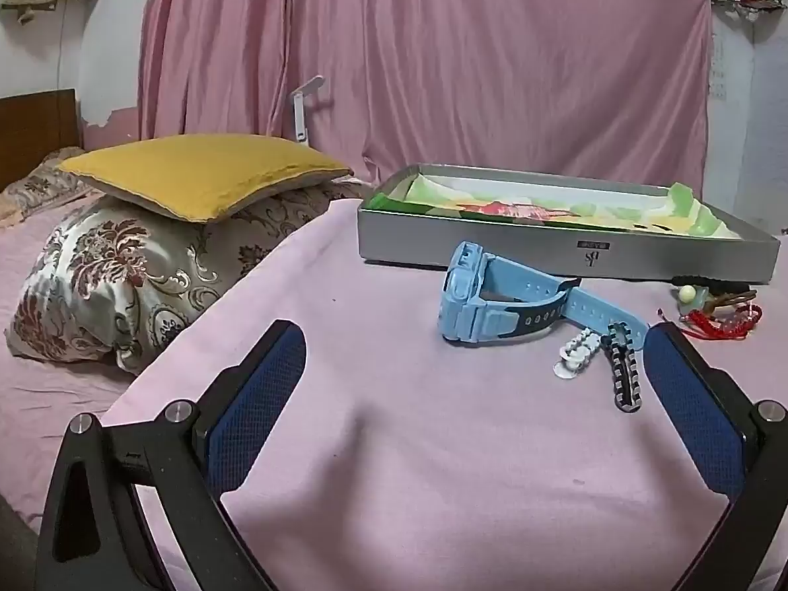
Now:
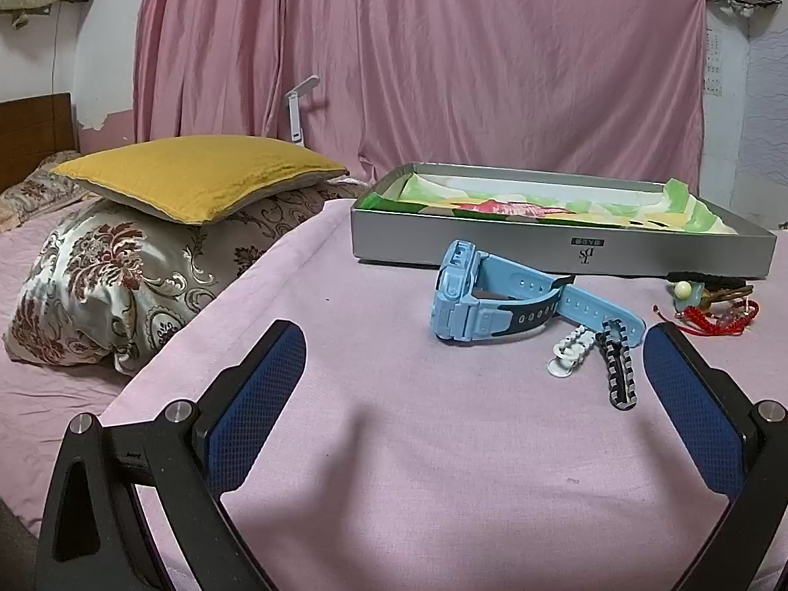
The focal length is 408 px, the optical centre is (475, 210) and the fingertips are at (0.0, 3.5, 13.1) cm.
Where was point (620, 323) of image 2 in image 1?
[625, 327]
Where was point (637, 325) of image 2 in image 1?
[642, 328]
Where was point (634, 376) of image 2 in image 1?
[639, 379]
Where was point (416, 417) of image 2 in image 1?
[424, 419]
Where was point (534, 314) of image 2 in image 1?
[540, 316]
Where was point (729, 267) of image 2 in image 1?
[733, 272]
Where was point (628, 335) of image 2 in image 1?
[633, 338]
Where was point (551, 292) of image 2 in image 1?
[557, 294]
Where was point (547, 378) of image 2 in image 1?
[553, 380]
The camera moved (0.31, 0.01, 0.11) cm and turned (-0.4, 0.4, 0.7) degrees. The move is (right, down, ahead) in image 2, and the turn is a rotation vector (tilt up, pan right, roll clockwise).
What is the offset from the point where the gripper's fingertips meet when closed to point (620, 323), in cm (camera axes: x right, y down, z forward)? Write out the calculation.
In image 1: (625, 327)
Lens distortion: small
Without the rotation = (625, 327) rotated by (0.4, -0.4, -0.7) degrees = (623, 322)
Disparity in x = 623 - 620 = 3 px, too small to triangulate
Depth by eye: about 19.9 cm
Right of the camera: about 7.6 cm
Down from the camera: about 6.0 cm
From the fingertips = (right, down, depth) - fingertips = (7.6, 6.0, 19.9) - (0.0, 3.5, 13.1) = (7.6, 2.5, 6.8) cm
If I closed now, would that point be between the fingertips? no
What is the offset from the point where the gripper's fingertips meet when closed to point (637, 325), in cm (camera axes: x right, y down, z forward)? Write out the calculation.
In image 1: (642, 328)
Lens distortion: too large to triangulate
Depth by eye: about 19.5 cm
Right of the camera: about 8.5 cm
Down from the camera: about 6.0 cm
From the fingertips = (right, down, depth) - fingertips = (8.5, 6.0, 19.5) - (0.0, 3.5, 13.1) = (8.5, 2.5, 6.4) cm
If I closed now, would that point be between the fingertips? no
